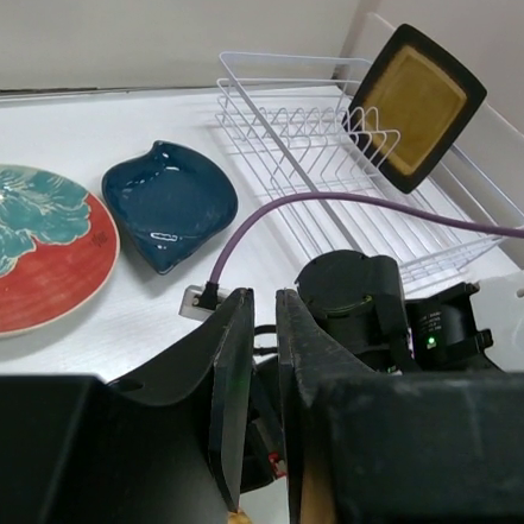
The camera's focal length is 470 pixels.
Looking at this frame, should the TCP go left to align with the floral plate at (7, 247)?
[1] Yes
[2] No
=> [1] Yes
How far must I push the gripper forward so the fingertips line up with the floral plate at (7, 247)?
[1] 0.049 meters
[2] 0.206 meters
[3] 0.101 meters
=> [2] 0.206 meters
